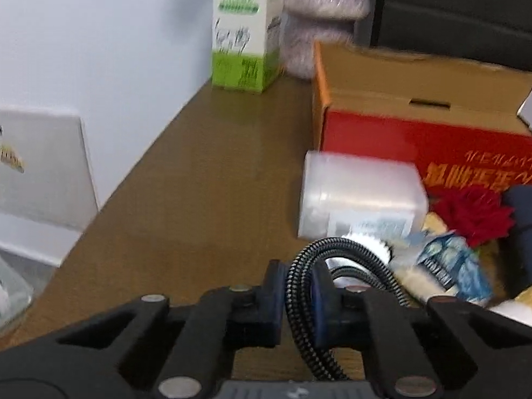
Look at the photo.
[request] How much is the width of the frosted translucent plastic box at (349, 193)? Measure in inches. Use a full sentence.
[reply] The frosted translucent plastic box at (349, 193) has a width of 3.3 inches.
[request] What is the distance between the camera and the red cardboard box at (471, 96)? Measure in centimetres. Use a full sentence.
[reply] Seen from the camera, the red cardboard box at (471, 96) lies at a depth of 51.5 centimetres.
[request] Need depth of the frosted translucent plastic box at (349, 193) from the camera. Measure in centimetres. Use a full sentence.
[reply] Measured from the camera, the frosted translucent plastic box at (349, 193) is 26.2 centimetres away.
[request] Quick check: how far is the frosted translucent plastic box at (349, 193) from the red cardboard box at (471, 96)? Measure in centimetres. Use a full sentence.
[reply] A string stretched from the frosted translucent plastic box at (349, 193) to the red cardboard box at (471, 96) would measure 34.7 centimetres.
